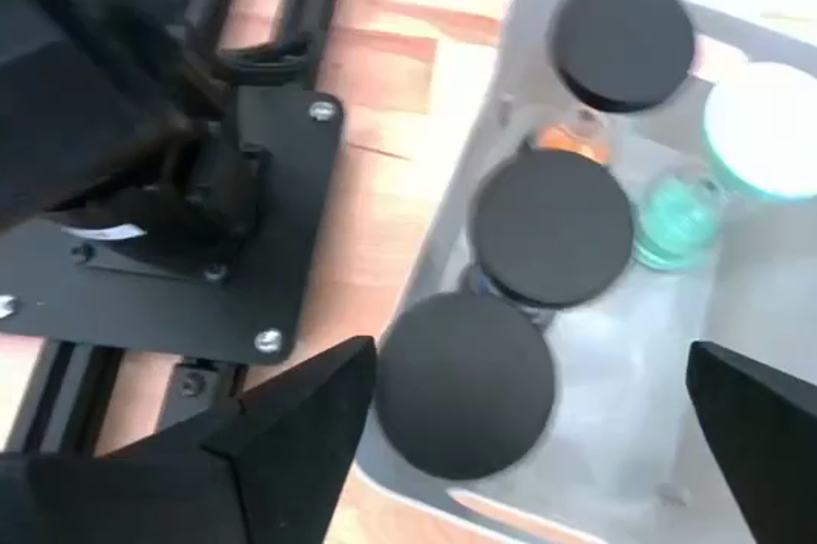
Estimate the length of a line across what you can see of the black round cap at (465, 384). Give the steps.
Physical size ≈ 4.5 cm
Opposite edges: (465, 294), (465, 478)
Size in the image = 478 - 294 = 184 px
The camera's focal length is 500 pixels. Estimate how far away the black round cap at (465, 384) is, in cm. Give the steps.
Depth = focal length * physical size / size in the image = 500 * 4.5 / 184 = 12.2 cm
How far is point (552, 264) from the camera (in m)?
0.13
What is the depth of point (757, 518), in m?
0.08
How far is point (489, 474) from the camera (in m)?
0.12
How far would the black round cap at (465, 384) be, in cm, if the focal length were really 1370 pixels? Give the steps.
Depth = focal length * physical size / size in the image = 1370 * 4.5 / 184 = 33.5 cm
